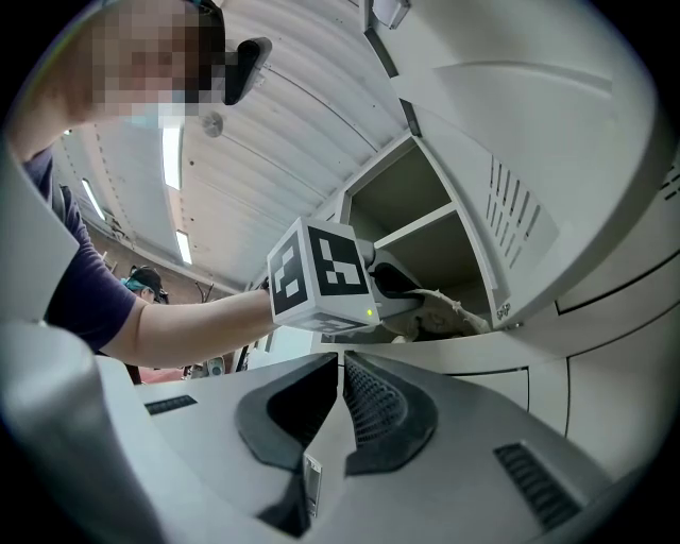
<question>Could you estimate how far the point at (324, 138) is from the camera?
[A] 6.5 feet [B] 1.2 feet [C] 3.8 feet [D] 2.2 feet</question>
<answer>C</answer>
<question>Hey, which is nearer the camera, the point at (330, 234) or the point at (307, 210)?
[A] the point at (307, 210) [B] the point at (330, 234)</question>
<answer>B</answer>
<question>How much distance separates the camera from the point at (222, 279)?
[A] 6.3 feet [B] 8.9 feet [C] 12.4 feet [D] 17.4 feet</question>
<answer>C</answer>
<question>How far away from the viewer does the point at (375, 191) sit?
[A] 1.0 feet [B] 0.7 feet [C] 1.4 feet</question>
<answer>C</answer>
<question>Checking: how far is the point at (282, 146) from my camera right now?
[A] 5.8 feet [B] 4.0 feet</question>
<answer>B</answer>
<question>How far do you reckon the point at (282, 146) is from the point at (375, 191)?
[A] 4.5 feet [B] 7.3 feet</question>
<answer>A</answer>
